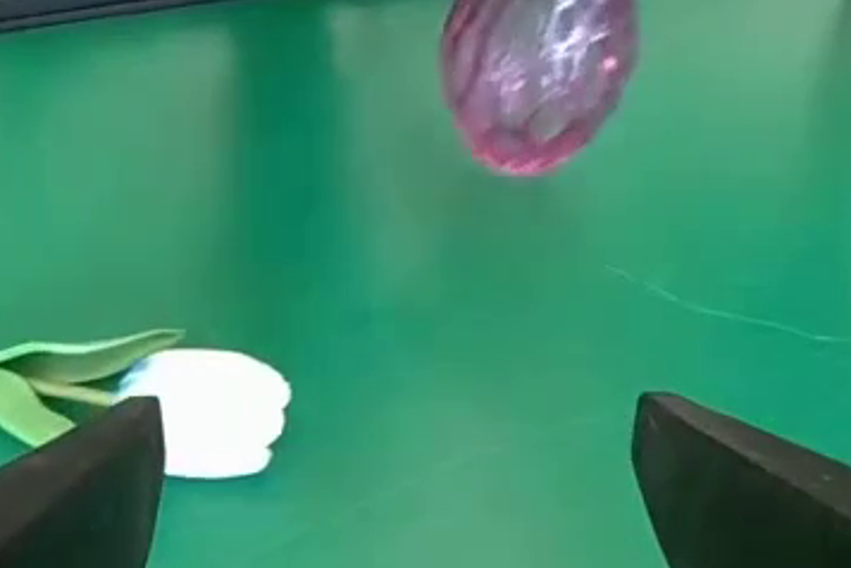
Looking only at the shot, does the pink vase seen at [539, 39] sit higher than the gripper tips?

yes

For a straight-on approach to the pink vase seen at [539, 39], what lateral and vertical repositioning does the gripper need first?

52 mm to the right; 49 mm up

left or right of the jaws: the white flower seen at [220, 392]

left

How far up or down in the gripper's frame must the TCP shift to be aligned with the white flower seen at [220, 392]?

44 mm down

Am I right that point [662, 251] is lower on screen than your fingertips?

no

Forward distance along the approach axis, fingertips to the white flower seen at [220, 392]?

99 mm

